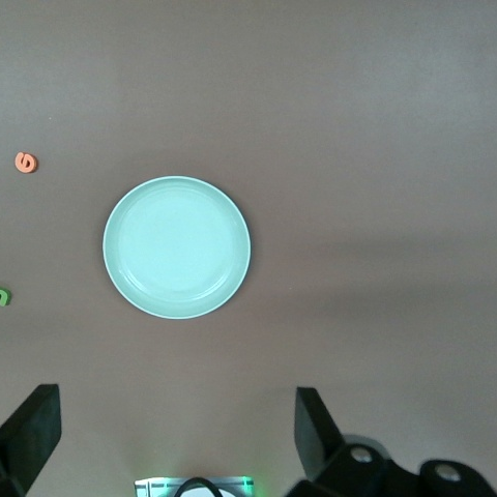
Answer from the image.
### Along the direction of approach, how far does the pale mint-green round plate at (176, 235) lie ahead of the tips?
40.0 centimeters

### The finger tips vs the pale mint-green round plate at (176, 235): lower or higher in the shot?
lower

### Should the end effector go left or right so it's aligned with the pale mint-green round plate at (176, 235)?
left

